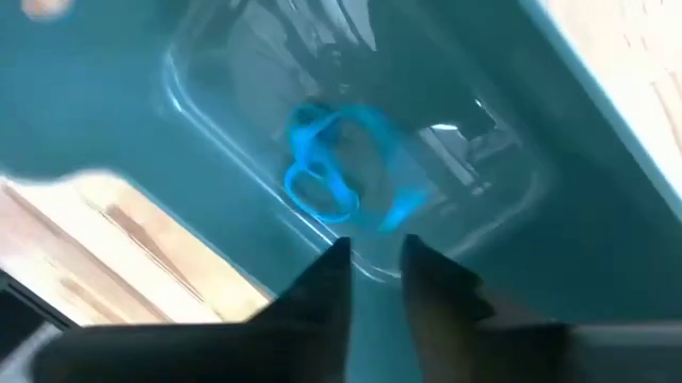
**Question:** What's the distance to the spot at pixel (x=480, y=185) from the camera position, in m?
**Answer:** 0.172 meters

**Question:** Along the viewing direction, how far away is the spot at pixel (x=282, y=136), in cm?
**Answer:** 17.6 centimeters

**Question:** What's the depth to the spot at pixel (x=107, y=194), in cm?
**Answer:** 21.9 centimeters

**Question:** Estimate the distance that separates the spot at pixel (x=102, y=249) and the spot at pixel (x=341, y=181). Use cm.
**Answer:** 18.9 centimeters

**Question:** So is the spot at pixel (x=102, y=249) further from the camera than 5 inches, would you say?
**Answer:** yep

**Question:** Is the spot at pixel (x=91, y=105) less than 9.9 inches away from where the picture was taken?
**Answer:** yep

